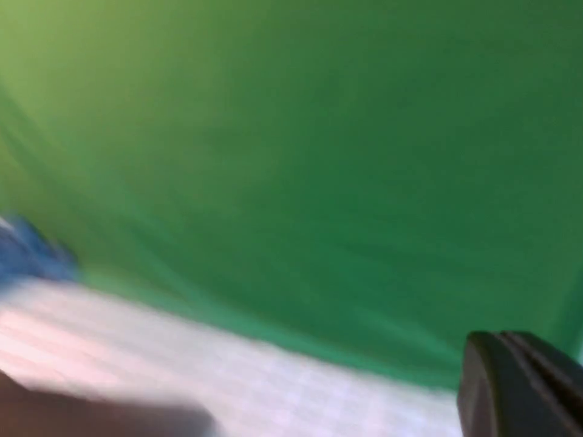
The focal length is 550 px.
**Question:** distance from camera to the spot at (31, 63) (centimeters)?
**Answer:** 72.6 centimeters

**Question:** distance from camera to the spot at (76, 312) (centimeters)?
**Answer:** 70.6 centimeters

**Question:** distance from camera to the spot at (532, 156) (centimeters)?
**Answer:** 57.4 centimeters

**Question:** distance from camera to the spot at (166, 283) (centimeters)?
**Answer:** 74.6 centimeters

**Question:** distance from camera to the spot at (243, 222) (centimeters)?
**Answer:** 68.8 centimeters

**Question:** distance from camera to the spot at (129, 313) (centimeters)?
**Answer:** 72.7 centimeters

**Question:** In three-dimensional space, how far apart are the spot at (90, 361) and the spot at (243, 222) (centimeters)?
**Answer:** 23.7 centimeters

